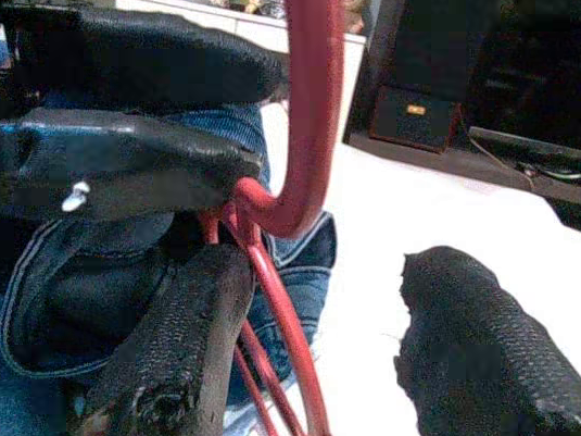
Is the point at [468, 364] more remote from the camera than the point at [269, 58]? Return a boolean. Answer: False
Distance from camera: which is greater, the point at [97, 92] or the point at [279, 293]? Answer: The point at [97, 92]
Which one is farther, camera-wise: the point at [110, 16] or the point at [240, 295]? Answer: The point at [110, 16]
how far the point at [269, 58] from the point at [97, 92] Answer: 5.2 cm
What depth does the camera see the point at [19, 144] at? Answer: 8.6 cm
